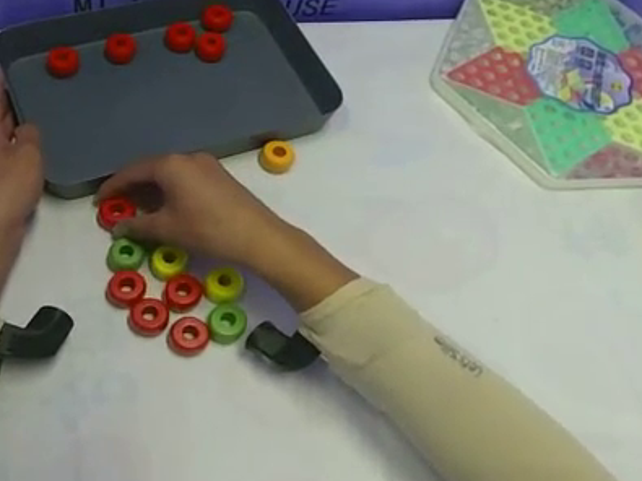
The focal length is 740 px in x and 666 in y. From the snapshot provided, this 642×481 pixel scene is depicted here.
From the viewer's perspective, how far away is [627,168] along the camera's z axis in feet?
2.301

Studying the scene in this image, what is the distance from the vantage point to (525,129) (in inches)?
27.59

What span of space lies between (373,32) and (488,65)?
117 millimetres

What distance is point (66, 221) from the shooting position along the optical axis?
56.0cm

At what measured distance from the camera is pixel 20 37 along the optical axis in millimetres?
593

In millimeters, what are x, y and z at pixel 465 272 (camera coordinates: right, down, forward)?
(112, 25, 629)

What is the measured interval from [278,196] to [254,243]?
15.0cm

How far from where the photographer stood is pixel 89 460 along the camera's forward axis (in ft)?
1.641

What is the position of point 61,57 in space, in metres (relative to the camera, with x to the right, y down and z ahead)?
(-0.227, -0.176, 0.612)

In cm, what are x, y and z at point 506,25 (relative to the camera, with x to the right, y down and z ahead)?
(18.8, -24.2, 75.4)

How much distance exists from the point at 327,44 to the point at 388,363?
38.9 centimetres

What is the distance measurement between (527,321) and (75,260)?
0.348m

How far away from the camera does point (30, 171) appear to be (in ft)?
1.633

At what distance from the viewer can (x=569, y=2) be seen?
79.0 centimetres

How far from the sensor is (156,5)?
2.117ft

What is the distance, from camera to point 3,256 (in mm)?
494

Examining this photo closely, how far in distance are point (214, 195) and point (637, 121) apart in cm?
43.8
